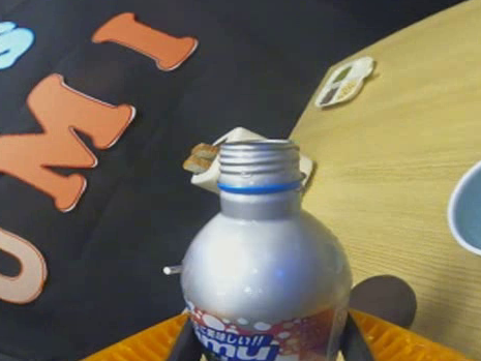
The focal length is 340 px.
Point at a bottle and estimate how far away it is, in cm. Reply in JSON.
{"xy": [266, 271], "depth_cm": 10.0}
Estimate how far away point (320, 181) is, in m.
0.44
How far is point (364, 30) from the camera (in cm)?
71.1
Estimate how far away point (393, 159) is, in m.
0.34
